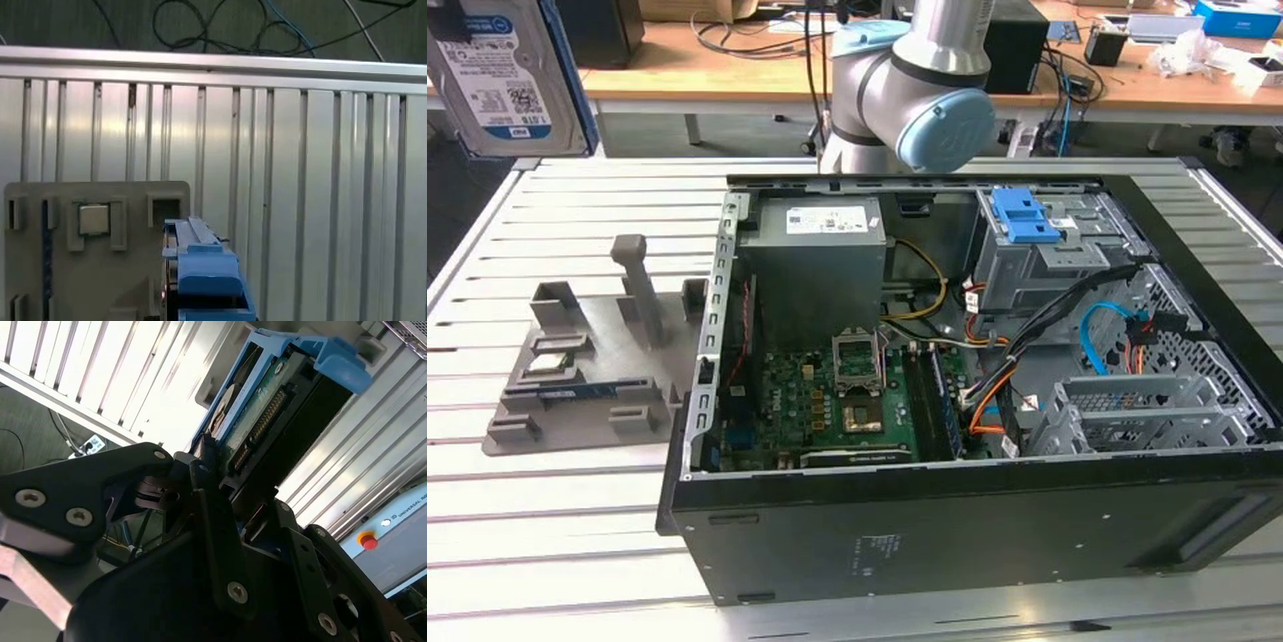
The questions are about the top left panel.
Need the farther of the grey holder tray at (100,286) and the spot at pixel (225,287) from the camera. the grey holder tray at (100,286)
What's the depth to the slatted table at (341,233), in cm? 49.9 centimetres
what is distance of the chip at (92,220) to the camera
(Unit: cm) 44.3 centimetres
Quick one: depth of the spot at pixel (382,103), in cm? 51.4 centimetres
The spot at pixel (81,130) and the spot at pixel (425,40): which is further from the camera? the spot at pixel (425,40)
